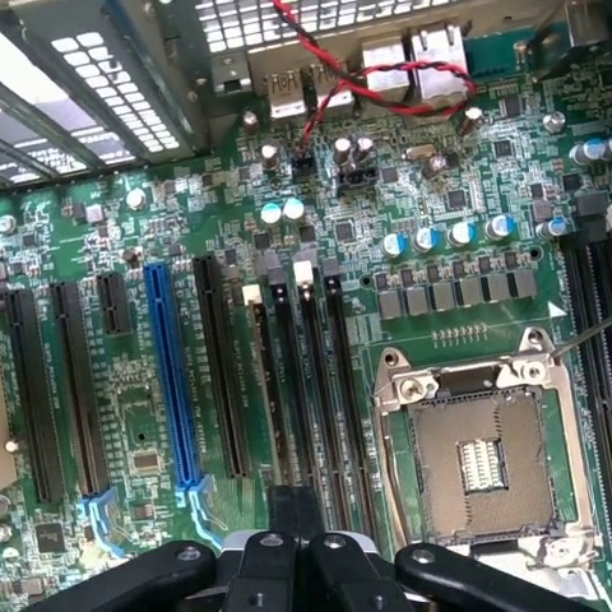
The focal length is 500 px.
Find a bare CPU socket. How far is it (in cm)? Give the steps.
Location: (476, 445)
Opposite edges: (472, 395), (493, 539)
Size in pixels = √((493 − 472)² + (539 − 395)²) = 146 px
Physical size ≈ 5.8 cm
Distance = focal length × physical size ÷ size in pixels = 500 × 5.8 ÷ 146 = 19.9 cm
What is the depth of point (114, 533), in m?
0.213
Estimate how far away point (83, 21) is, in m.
0.111
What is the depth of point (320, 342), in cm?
20.2
